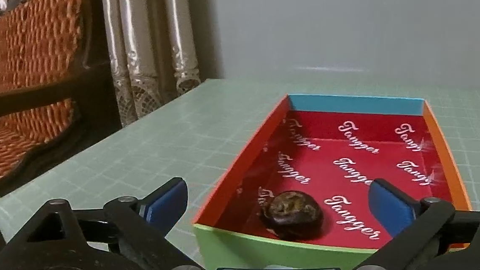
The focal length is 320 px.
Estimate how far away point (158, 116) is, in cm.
52.9
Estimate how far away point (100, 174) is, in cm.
34.8
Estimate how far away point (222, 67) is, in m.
0.79
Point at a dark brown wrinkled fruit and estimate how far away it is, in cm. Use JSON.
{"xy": [294, 215], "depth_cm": 22.9}
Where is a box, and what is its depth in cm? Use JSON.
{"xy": [324, 147], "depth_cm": 38.1}
